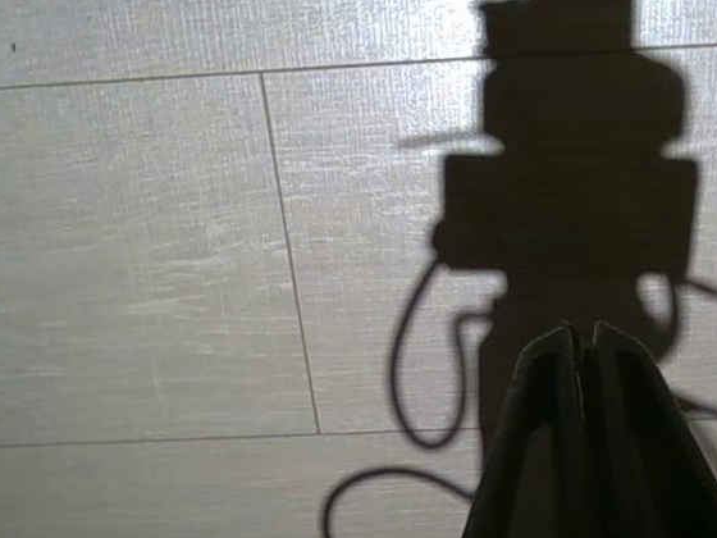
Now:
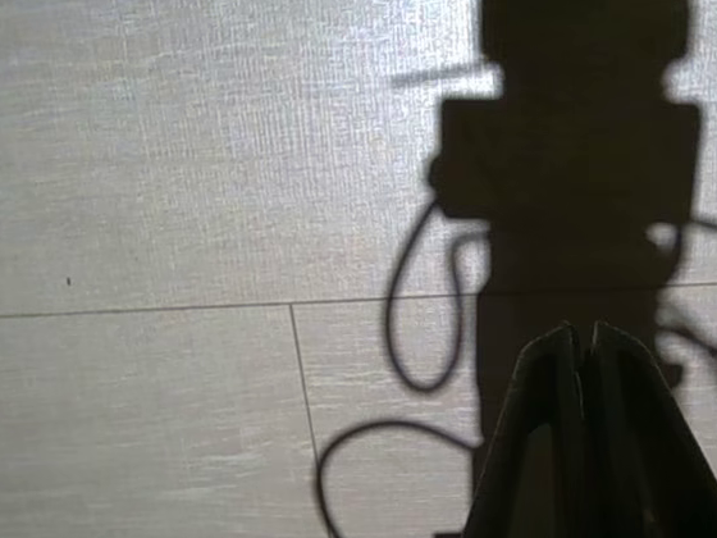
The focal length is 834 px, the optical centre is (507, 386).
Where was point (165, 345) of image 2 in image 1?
[122, 124]
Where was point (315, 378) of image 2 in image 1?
[288, 164]
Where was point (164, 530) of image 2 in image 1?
[124, 353]
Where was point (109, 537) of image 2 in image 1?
[64, 361]
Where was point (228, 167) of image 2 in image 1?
out of view
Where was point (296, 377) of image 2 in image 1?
[267, 162]
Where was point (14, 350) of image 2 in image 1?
out of view
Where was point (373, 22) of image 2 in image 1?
out of view
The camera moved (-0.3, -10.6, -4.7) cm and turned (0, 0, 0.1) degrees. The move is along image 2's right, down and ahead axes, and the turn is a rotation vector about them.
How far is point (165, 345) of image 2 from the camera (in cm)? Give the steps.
Same point in image 1: (122, 124)
Lens distortion: small
Without the rotation = (122, 124) rotated by (0, 0, -0.1) degrees = (122, 125)
Parallax in y = 125 − 345 = -220 px
Pixels from centre = 125 − 386 = -261 px
Depth = (focal length × move down − pixels from centre × move ahead) ÷ parallax = (834 × (-10.6) − (-261) × (-4.7)) ÷ (-220) = (-8840.4 − 1226.7) ÷ (-220) = -10067.1 ÷ (-220) = 45.8 cm
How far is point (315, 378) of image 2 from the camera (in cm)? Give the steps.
Same point in image 1: (288, 164)
Lens distortion: small
Without the rotation = (288, 164) rotated by (0, 0, -0.1) degrees = (288, 164)
Parallax in y = 164 − 378 = -214 px
Pixels from centre = 164 − 386 = -222 px
Depth = (focal length × move down − pixels from centre × move ahead) ÷ parallax = (834 × (-10.6) − (-222) × (-4.7)) ÷ (-214) = (-8840.4 − 1043.4) ÷ (-214) = -9883.8 ÷ (-214) = 46.2 cm
